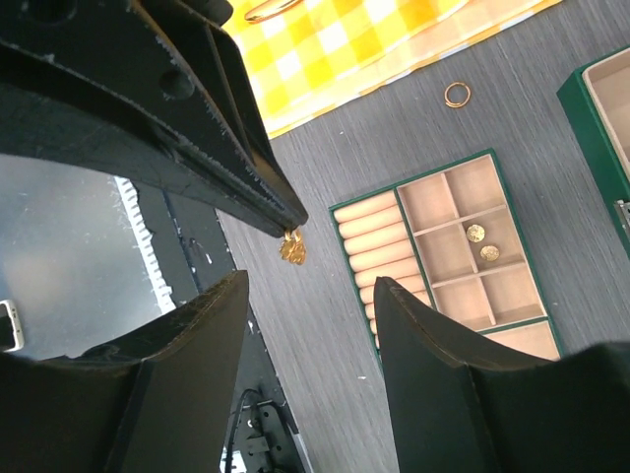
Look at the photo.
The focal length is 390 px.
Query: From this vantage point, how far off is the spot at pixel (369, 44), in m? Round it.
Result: 0.36 m
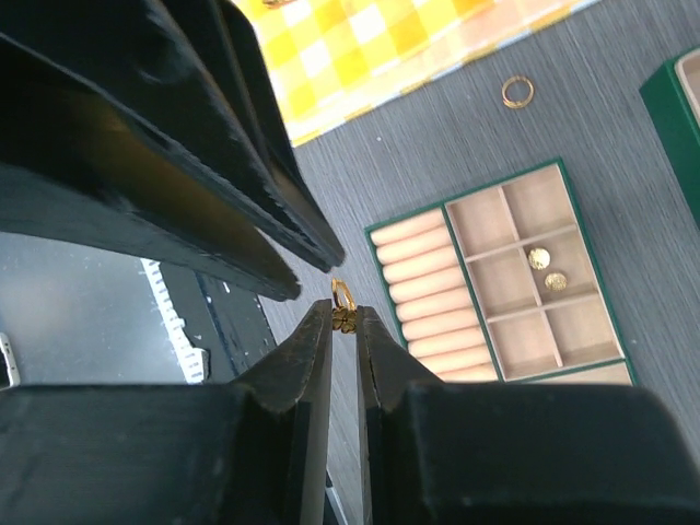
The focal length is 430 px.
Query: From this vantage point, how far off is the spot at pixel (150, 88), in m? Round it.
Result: 0.07 m
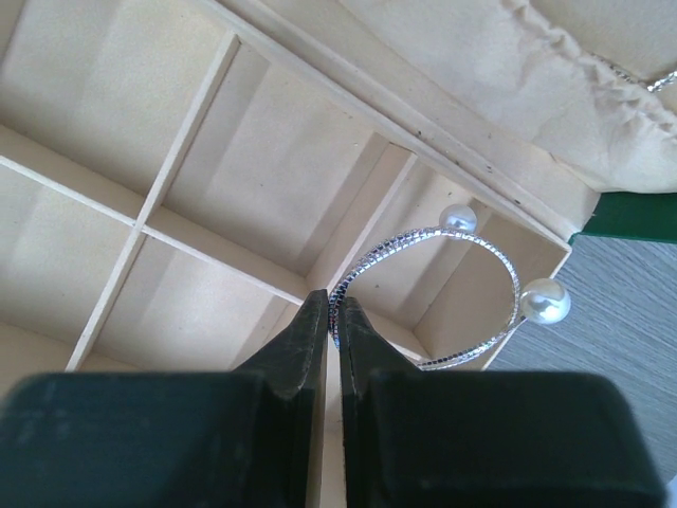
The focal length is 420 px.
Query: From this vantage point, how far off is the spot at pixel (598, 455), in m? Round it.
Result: 0.03 m
